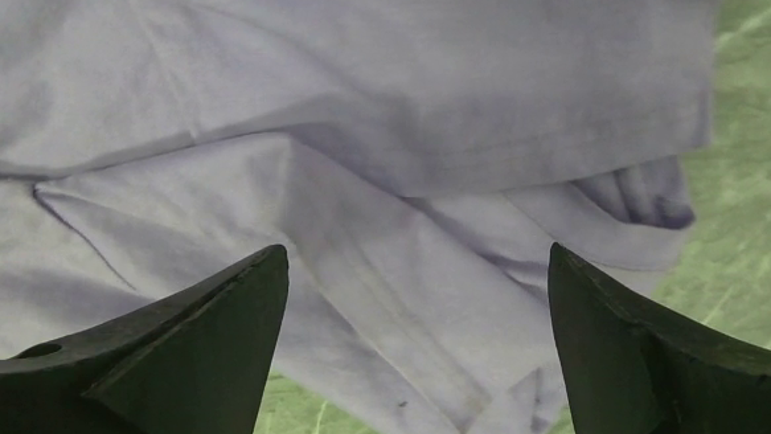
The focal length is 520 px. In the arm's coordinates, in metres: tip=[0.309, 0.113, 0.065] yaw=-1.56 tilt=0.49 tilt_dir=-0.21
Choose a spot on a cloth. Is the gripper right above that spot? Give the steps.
Cloth: pixel (415, 84)
Going straight down, the gripper lands at: (404, 186)
Offset right in the image ≈ 0.005 m
Offset up in the image ≈ 0.039 m
Image right, in the arm's axes = (cos(yaw), sin(yaw)) = (cos(-1.56), sin(-1.56)) = (0.011, -1.000)
Image up, in the arm's axes = (-sin(yaw), cos(yaw)) = (1.000, 0.011)
Move = offset right · image right + offset up · image up = 0.005 · (0.011, -1.000) + 0.039 · (1.000, 0.011) = (0.039, -0.005) m
Goal = tip + move = (0.309, 0.113) + (0.039, -0.005) = (0.348, 0.108) m
Distance to move = √(0.039² + (-0.005)²) = 0.039 m
Lined up (within 0.02 m)? 0.039 ≥ 0.02, so no
